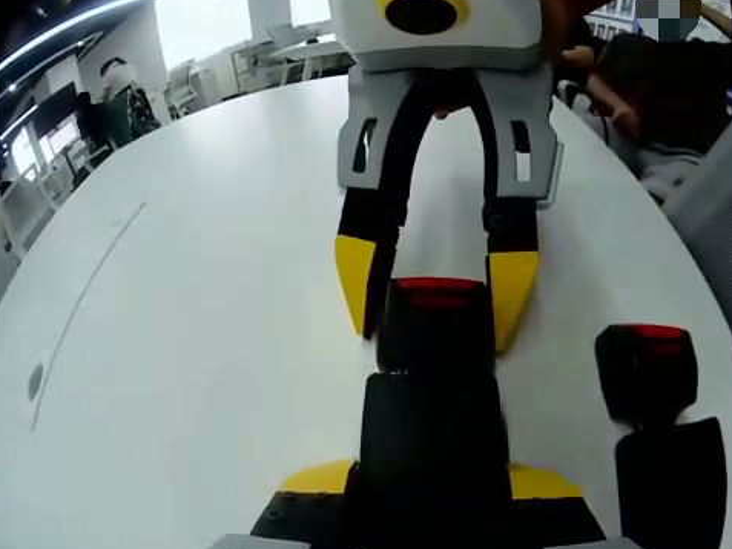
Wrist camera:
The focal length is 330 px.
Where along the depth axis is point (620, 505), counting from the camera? About 7.7 cm from the camera.
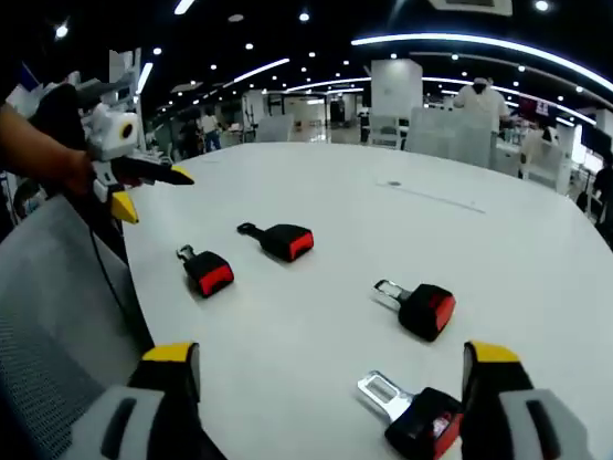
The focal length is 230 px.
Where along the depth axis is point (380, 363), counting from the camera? About 16.8 cm from the camera.
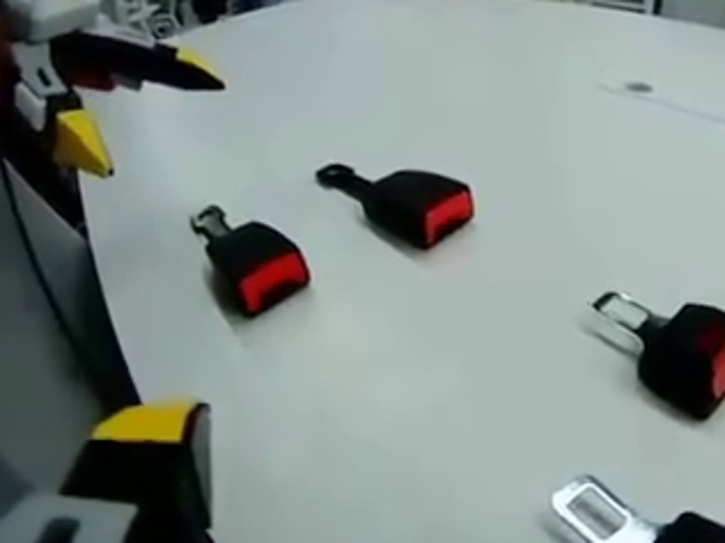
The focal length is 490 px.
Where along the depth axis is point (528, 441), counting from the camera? About 19.9 cm from the camera.
